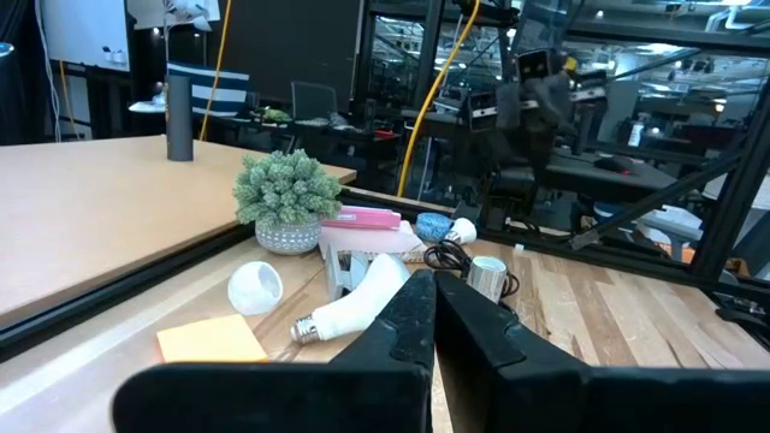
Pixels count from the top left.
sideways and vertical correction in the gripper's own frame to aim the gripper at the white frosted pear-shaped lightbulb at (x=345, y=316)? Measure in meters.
In the gripper frame, pointing the fingers straight at the white frosted pear-shaped lightbulb at (x=345, y=316) calls for a shift of 0.053 m to the left and 0.164 m down.
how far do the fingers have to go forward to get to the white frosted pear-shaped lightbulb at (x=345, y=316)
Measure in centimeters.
In the pointing direction, the distance still to close between the jaws and the white frosted pear-shaped lightbulb at (x=345, y=316) is 23.0 cm.
